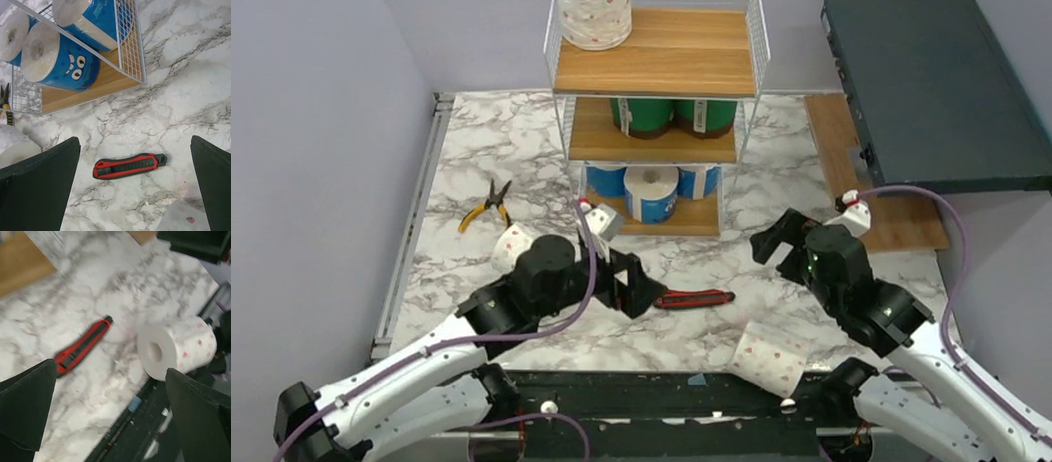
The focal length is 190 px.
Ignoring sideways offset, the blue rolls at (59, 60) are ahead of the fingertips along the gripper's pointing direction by 193 mm.
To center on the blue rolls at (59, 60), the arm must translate left.
